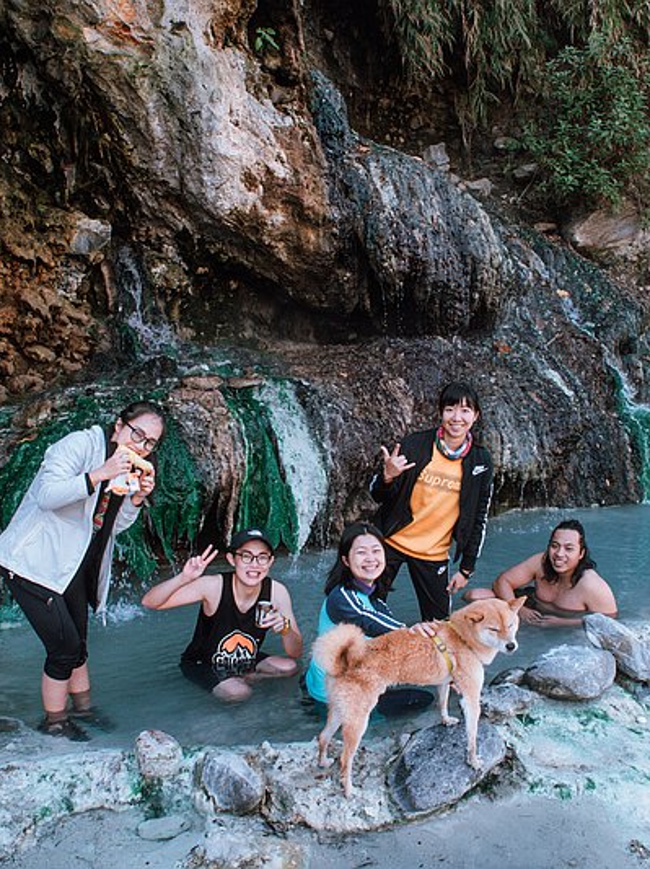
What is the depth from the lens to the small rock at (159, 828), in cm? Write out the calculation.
Opposite edges: (137, 832), (189, 824)
True size parallel to the image plane ≈ 18.0 cm
Apparent size = sqrt((189 - 137)^2 + (832 - 824)^2) = 53 px
Focal length ≈ 740 px
Distance from the camera = focal length * true size / apparent size = 740 * 18.0 / 53 = 251.3 cm
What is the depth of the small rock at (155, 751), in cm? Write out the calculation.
Opposite edges: (157, 730), (157, 779)
True size parallel to the image plane ≈ 18.4 cm
Apparent size = 779 - 730 = 49 px
Distance from the camera = focal length * true size / apparent size = 740 * 18.4 / 49 = 277.9 cm
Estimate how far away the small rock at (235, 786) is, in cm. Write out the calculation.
Opposite edges: (197, 782), (264, 782)
True size parallel to the image plane ≈ 23.7 cm
Apparent size = 264 - 197 = 67 px
Distance from the camera = focal length * true size / apparent size = 740 * 23.7 / 67 = 261.8 cm
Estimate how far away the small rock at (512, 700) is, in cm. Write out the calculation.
Opposite edges: (482, 697), (537, 697)
True size parallel to the image plane ≈ 24.0 cm
Apparent size = 537 - 482 = 55 px
Distance from the camera = focal length * true size / apparent size = 740 * 24.0 / 55 = 322.9 cm
